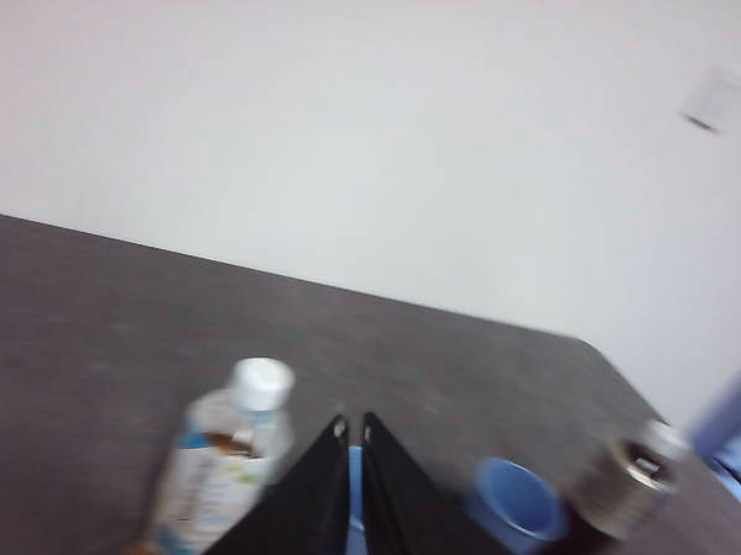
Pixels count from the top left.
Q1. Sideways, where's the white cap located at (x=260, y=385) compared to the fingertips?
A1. 58 millimetres to the left.

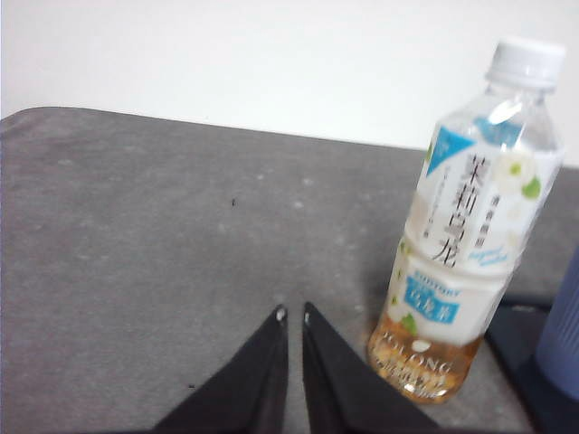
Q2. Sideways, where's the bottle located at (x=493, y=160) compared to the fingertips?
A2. 91 millimetres to the right.

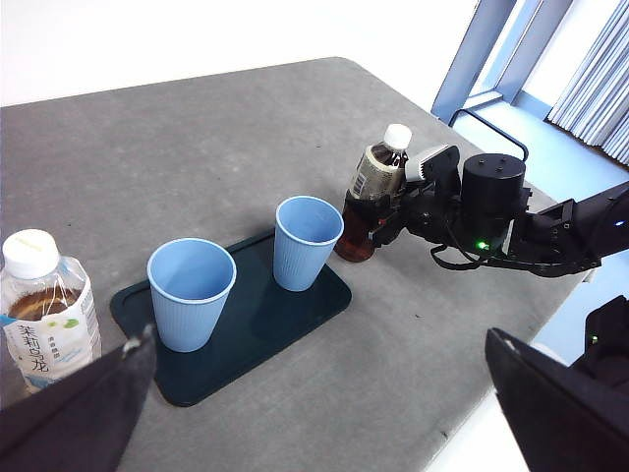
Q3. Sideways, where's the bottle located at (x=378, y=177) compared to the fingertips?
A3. 67 millimetres to the right.

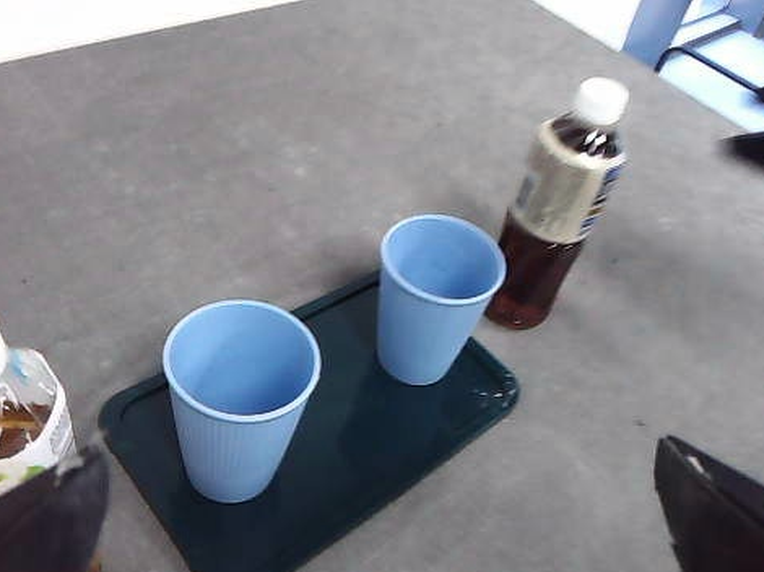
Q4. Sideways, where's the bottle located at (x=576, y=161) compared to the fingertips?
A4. 121 millimetres to the right.

